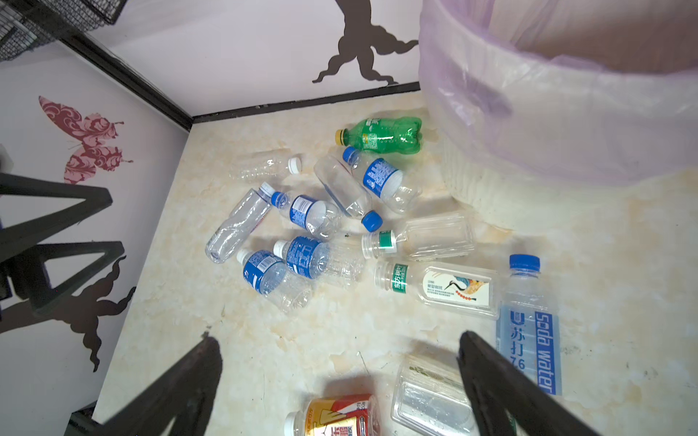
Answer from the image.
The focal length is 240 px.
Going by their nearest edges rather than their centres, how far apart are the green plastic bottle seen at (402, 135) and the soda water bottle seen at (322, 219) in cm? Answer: 10.9
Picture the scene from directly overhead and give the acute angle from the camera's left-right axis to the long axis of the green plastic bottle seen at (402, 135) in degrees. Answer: 9
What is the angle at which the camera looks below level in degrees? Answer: 65
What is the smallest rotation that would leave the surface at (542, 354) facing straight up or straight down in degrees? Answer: 2
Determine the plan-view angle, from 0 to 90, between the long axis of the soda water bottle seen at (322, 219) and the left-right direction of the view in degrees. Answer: 29
